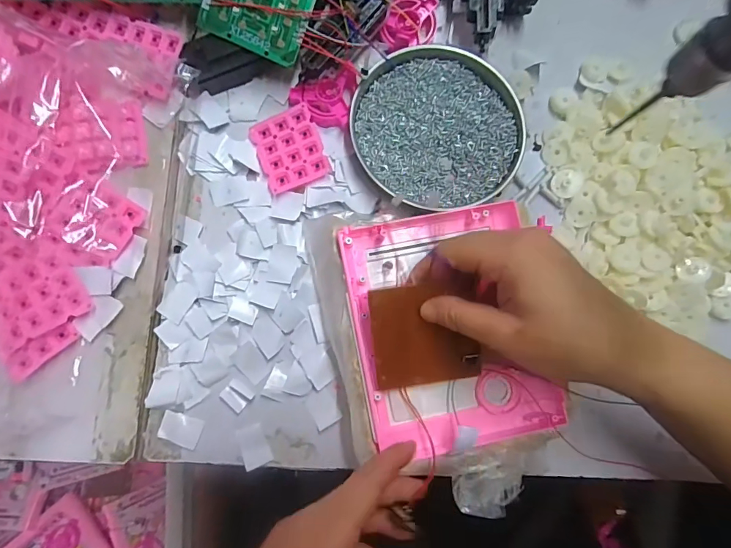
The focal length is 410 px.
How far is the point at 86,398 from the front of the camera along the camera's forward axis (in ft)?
0.948

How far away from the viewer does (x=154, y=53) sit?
1.016 ft

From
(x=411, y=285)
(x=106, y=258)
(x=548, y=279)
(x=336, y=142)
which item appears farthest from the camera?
(x=336, y=142)

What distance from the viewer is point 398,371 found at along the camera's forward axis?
0.920 ft

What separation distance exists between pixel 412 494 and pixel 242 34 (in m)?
0.345

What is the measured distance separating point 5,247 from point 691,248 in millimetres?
509

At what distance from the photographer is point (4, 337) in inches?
10.81

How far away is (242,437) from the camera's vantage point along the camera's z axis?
0.999ft

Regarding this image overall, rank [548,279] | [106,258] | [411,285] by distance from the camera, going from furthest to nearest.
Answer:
1. [106,258]
2. [411,285]
3. [548,279]

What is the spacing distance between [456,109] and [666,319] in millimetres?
242

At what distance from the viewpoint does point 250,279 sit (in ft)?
1.042

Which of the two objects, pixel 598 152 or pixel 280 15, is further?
pixel 598 152

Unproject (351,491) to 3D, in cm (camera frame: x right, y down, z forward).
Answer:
(-0.8, 12.2, 22.9)

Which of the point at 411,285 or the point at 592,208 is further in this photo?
the point at 592,208

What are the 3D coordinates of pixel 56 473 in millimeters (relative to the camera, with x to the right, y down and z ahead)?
(-512, 330, 679)

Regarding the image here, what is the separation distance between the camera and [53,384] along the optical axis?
0.289 metres

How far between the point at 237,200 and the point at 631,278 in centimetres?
32.3

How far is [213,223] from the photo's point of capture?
325mm

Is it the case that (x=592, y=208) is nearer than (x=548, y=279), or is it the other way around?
(x=548, y=279)

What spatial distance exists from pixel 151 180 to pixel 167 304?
3.74 inches

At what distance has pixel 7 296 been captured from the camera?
278 mm

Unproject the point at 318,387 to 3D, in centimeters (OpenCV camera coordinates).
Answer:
(-3.5, 8.6, 31.1)

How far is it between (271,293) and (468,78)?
23.9cm
